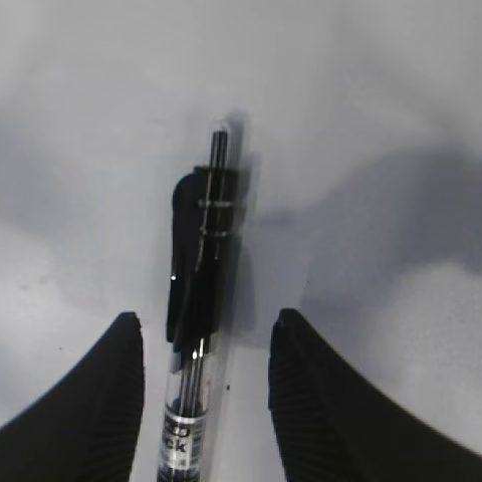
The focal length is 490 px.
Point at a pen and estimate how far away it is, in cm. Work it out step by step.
Pixel: (204, 195)
Endpoints: (169, 302), (220, 308)
Apparent size = √((220 − 169)² + (308 − 302)²) = 51 px
Actual size ≈ 1.3 cm
Depth = focal length × actual size ÷ apparent size = 490 × 1.3 ÷ 51 = 12.5 cm
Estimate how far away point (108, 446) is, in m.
0.084
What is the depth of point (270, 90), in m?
0.123
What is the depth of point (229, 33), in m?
0.122
